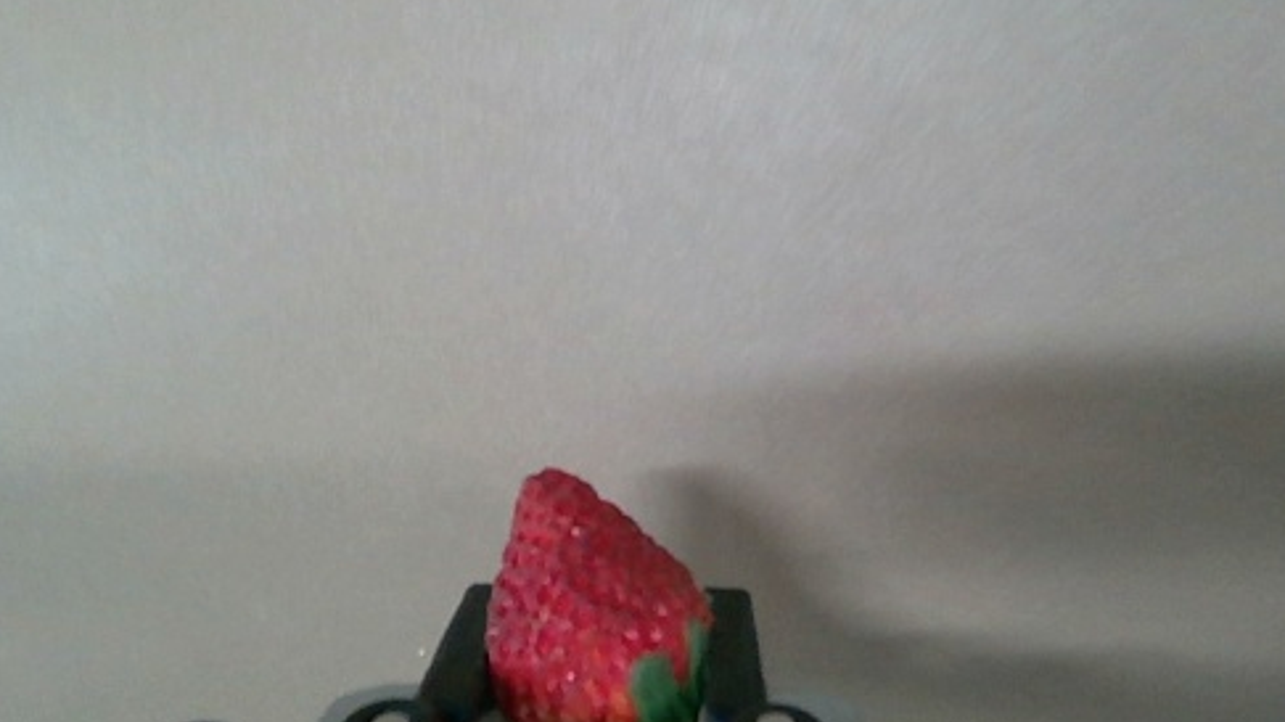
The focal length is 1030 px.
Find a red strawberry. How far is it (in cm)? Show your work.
Location: (590, 620)
Endpoints: (487, 606), (707, 635)
Size in the image = √((707 - 487)² + (635 - 606)²) = 222 px
Actual size ≈ 3.0 cm
Distance from the camera = focal length · actual size / size in the image = 1030 · 3.0 / 222 = 13.9 cm
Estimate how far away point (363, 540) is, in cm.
19.2
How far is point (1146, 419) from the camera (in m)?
0.152
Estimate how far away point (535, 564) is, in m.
0.140
